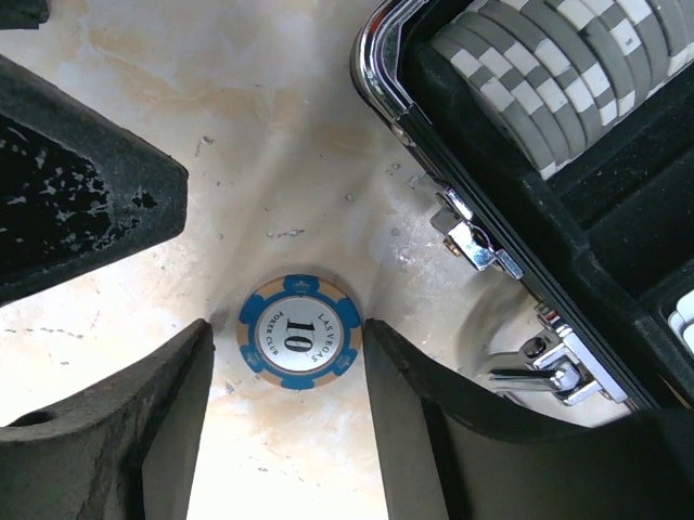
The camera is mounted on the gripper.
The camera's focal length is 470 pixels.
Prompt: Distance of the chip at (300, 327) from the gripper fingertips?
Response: 0.3 cm

